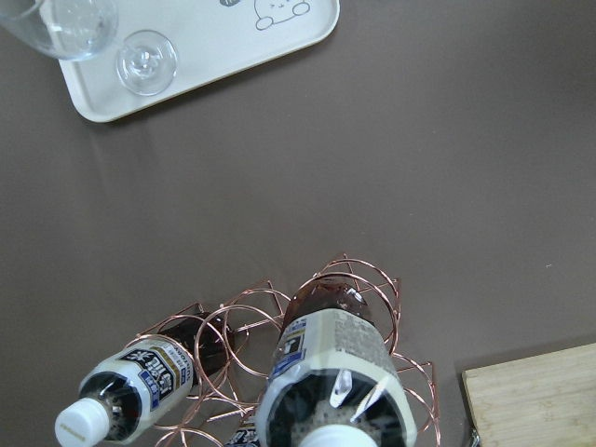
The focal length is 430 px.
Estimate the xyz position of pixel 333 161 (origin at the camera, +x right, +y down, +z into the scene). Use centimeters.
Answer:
(3.7, -6.5, 46.4)

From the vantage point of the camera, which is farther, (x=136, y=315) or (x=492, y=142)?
(x=136, y=315)

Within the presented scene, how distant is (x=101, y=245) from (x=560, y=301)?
0.508 meters

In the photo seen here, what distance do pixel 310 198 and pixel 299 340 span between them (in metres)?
0.284

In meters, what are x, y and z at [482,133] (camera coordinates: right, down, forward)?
(0.190, -0.092, 0.446)

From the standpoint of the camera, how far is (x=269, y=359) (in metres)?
0.487

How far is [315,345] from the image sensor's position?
186mm

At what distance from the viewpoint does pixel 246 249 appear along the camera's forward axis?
1.579 ft

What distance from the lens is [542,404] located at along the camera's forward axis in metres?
0.442

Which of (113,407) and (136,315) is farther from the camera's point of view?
(136,315)

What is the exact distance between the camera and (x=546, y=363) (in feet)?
1.450

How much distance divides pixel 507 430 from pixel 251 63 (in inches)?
18.55

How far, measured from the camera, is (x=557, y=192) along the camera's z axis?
17.44 inches

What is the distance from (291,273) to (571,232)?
296 millimetres

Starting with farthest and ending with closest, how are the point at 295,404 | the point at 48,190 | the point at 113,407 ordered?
1. the point at 48,190
2. the point at 113,407
3. the point at 295,404

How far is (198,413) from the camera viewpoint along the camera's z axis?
50.1cm

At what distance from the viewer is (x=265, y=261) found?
0.480m

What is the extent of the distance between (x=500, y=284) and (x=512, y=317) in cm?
3.7

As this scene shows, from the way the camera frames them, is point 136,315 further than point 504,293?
Yes

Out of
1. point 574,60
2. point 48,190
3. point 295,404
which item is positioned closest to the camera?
point 295,404

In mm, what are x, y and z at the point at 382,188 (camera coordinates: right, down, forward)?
(89, -36, 461)

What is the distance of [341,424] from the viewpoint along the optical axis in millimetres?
160

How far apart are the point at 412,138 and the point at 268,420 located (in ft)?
1.177
